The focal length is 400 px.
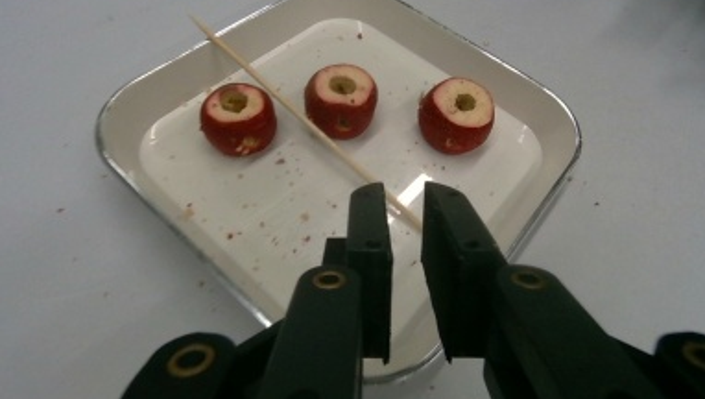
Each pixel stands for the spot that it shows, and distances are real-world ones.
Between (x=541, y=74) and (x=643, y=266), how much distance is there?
0.11 m

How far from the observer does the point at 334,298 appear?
0.208 ft

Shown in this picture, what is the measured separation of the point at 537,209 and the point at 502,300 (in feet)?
0.30

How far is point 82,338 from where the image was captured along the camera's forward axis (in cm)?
12.7

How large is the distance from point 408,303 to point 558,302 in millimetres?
80

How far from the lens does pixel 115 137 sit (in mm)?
150

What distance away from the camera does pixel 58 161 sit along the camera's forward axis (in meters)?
0.16

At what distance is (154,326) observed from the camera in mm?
131

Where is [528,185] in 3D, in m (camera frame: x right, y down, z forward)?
(0.074, -0.006, 0.166)

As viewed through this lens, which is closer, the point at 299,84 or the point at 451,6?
the point at 299,84

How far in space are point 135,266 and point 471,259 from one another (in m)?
0.12

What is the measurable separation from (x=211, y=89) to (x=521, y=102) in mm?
141

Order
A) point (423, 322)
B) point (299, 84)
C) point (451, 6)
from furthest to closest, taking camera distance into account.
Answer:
point (451, 6), point (299, 84), point (423, 322)

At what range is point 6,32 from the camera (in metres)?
0.19

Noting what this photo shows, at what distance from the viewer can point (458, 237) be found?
73mm

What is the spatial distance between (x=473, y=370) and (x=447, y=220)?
0.08 m

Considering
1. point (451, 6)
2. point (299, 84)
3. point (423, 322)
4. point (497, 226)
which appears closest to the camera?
point (423, 322)

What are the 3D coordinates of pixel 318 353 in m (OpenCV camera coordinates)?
(-0.004, 0.020, 0.053)

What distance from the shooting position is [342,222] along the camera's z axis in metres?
0.15

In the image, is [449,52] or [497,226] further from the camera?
[449,52]

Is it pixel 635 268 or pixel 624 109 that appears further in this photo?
pixel 624 109

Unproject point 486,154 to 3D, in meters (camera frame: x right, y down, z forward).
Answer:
(0.059, -0.020, 0.173)

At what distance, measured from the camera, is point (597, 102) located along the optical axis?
0.20 meters
